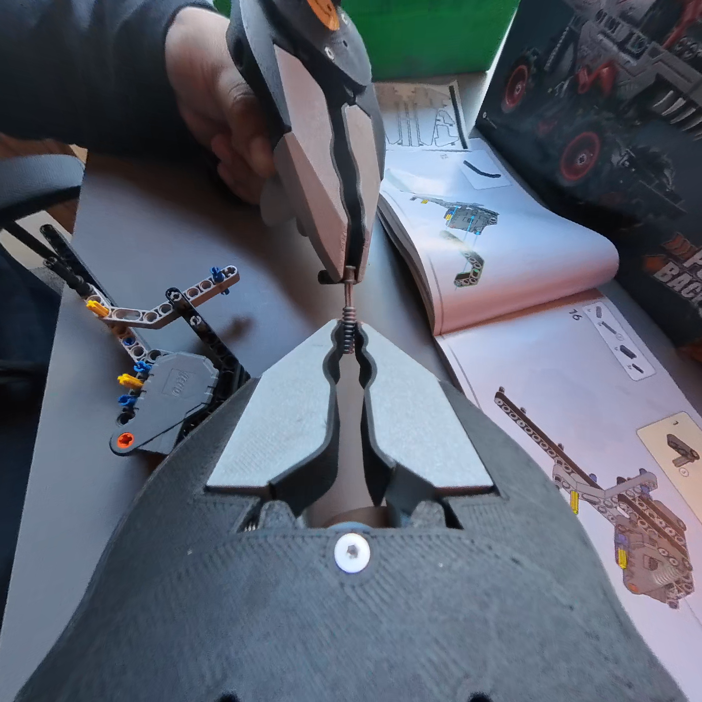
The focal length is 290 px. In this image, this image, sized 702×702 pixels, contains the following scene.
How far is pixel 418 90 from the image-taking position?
313 millimetres

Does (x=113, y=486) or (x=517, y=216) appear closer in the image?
(x=113, y=486)

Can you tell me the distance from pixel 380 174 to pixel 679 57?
162mm

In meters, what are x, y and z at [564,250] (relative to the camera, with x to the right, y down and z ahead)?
(0.136, -0.064, 0.187)

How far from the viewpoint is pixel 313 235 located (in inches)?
5.48

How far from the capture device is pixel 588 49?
0.19m

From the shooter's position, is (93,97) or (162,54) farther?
(93,97)

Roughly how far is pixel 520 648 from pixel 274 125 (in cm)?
17.3

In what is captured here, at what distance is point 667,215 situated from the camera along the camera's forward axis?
176 millimetres

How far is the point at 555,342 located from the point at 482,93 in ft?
0.98

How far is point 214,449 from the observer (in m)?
0.07

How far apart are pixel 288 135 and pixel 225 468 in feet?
0.43

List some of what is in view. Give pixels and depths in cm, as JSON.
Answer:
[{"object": "grey table", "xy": [152, 235], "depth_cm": 21.8}, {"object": "open instruction booklet", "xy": [531, 266], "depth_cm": 18.3}]

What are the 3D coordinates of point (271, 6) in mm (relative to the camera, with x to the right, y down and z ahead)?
(-35, -150, 128)

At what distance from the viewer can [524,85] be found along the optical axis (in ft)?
0.76

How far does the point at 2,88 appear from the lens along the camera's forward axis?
0.20 metres

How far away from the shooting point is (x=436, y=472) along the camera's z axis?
0.07 metres

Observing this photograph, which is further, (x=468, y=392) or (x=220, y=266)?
(x=220, y=266)
